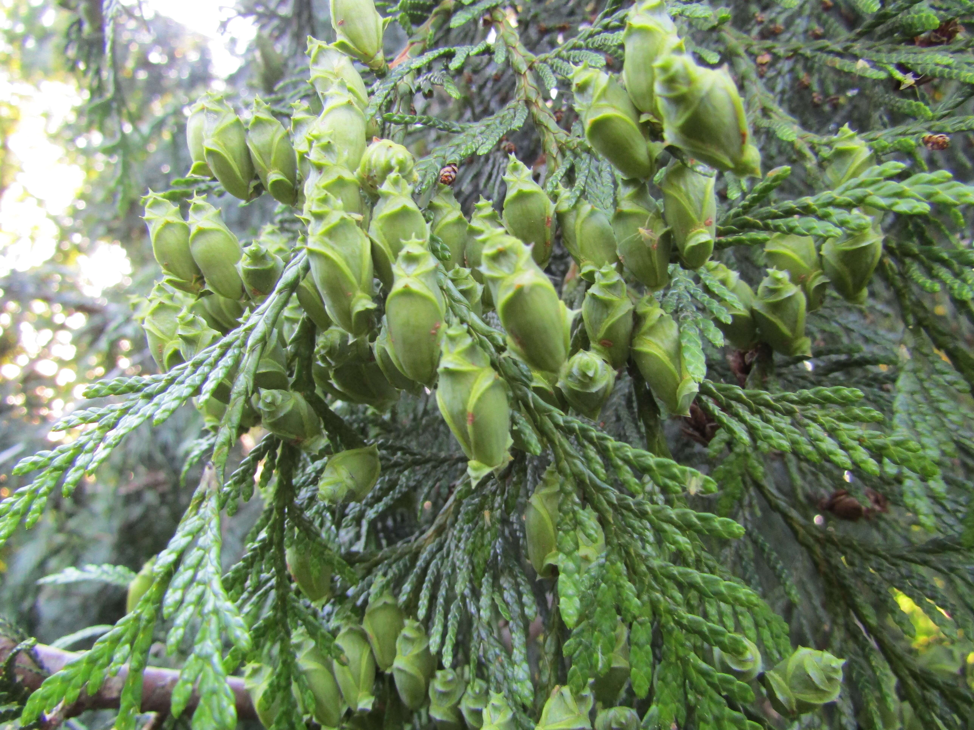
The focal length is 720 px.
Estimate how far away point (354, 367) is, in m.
0.08
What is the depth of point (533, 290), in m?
0.06
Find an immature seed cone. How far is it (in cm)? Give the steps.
Pixel: (473, 403)
Edges: (452, 327), (491, 469)
Span in the image = sqrt((491 - 452)^2 + (469 - 327)^2) = 147 px
Physical span ≈ 1.2 cm
Distance from the camera = focal length * physical span / span in the image = 720 * 1.2 / 147 = 5.9 cm
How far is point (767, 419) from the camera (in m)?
0.08
